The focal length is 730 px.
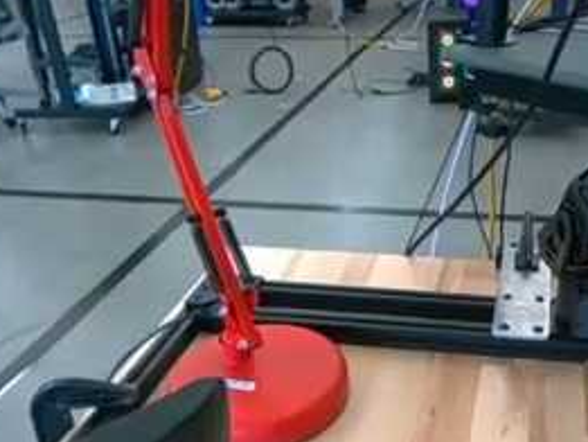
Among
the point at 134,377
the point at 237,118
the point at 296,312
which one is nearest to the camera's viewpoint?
the point at 134,377

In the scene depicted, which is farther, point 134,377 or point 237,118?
point 237,118

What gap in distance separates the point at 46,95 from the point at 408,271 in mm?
3921

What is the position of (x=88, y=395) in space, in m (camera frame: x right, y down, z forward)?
(-0.158, 0.138, 0.590)

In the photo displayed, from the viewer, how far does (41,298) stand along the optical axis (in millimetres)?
2584

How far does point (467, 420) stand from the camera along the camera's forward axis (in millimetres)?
553

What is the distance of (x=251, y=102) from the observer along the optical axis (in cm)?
458.6

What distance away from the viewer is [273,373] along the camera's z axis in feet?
1.96

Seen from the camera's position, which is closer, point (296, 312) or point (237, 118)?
point (296, 312)

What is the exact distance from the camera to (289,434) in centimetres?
54.7

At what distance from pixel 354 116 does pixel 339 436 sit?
12.435ft

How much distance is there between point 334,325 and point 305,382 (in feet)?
0.34

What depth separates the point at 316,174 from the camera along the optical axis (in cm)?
344.3

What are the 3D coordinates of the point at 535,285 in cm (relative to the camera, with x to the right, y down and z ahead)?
(23.0, 6.1, 67.0)

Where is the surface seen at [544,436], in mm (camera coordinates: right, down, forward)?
(191, 164, 526)

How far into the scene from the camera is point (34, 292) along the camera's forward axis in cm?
263.7

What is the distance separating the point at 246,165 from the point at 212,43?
2.52 m

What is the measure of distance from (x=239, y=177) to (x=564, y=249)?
294.0 cm

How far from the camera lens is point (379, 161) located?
139.73 inches

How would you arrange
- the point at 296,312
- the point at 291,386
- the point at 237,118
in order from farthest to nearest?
the point at 237,118 > the point at 296,312 > the point at 291,386

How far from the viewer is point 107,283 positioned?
104.17 inches

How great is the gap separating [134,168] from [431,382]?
320.2 centimetres
